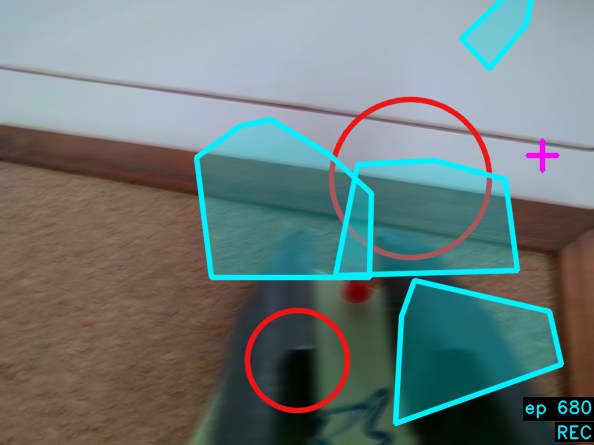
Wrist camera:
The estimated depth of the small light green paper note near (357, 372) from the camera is 100mm.
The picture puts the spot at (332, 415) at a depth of 95mm.
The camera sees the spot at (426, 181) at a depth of 147mm.
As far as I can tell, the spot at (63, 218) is 136mm from the camera.
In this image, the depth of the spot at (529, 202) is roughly 122mm.
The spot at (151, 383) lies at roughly 102mm from the camera.
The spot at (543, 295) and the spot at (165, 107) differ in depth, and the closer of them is the spot at (543, 295).
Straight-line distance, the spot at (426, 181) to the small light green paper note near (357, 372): 84mm.
